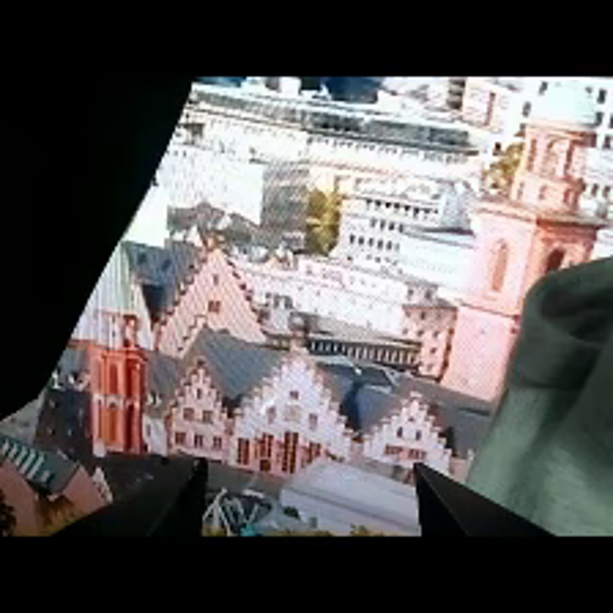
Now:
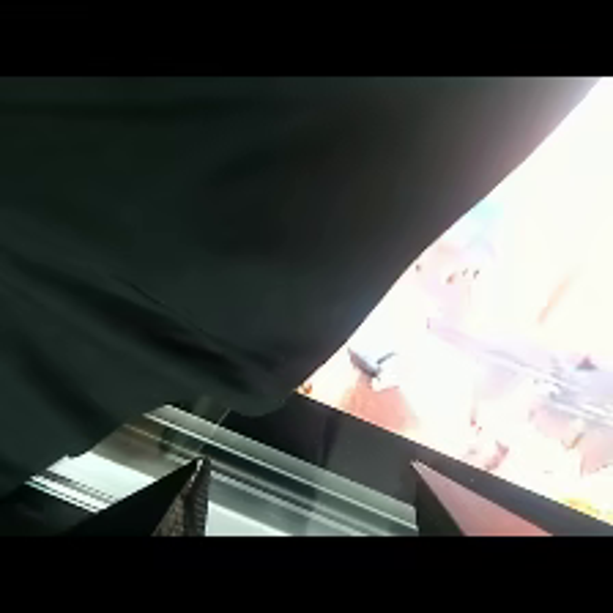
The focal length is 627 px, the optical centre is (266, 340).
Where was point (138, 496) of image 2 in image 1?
on the gripper
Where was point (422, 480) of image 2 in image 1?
on the gripper
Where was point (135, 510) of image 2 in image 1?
on the gripper
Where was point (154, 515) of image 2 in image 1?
on the gripper
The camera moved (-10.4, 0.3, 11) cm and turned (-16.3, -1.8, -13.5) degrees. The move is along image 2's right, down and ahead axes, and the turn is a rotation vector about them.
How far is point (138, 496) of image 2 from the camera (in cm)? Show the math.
Match in image 1: it moves with the camera, so can't triangulate
Depth by eye ≈ 15.9 cm
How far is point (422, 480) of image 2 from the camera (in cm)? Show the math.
Match in image 1: it moves with the camera, so can't triangulate
Depth by eye ≈ 17.8 cm
